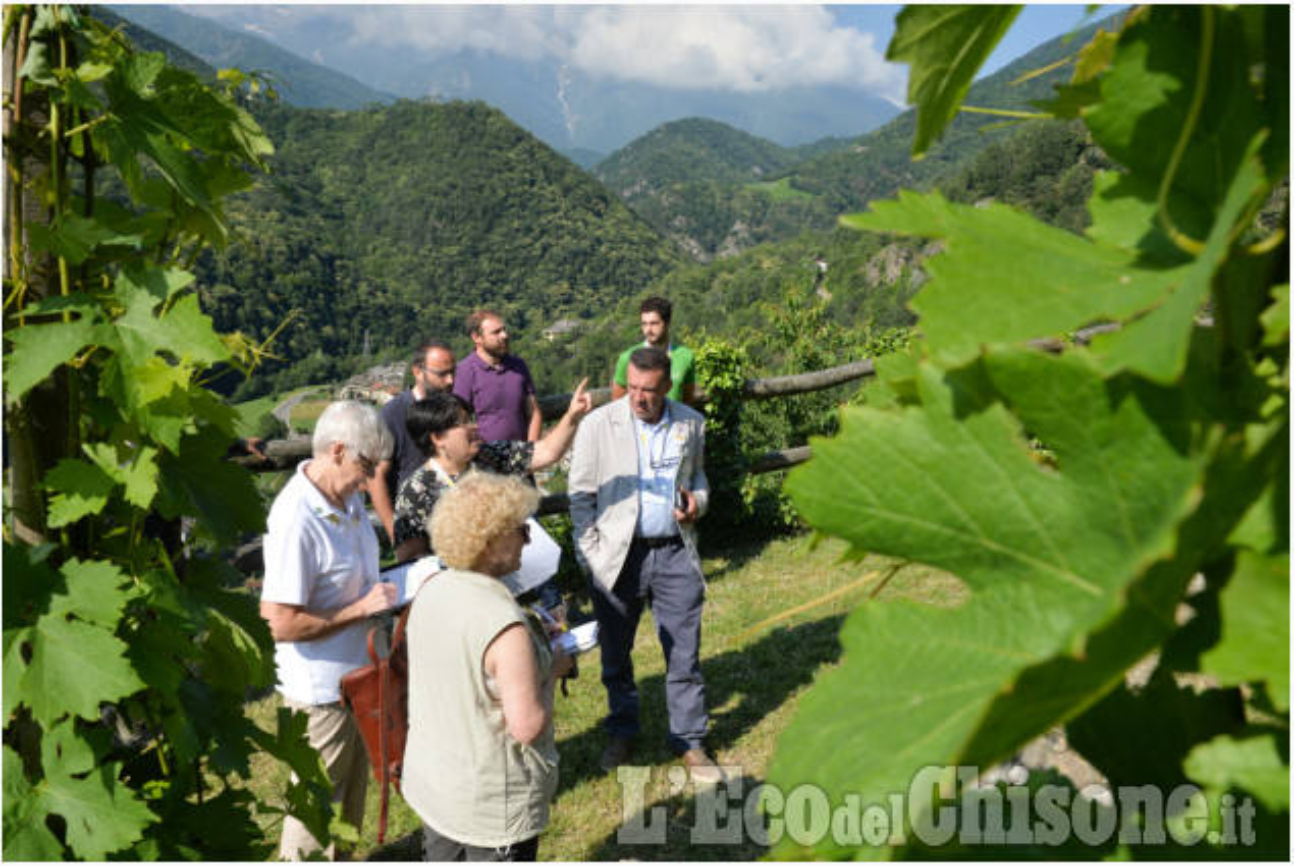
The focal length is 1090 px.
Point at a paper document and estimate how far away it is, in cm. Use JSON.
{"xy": [534, 561], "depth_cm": 365.0}
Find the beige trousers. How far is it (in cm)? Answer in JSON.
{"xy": [339, 769], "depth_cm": 334.8}
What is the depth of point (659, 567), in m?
4.134
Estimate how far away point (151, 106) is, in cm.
201.8
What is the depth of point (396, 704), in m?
3.265
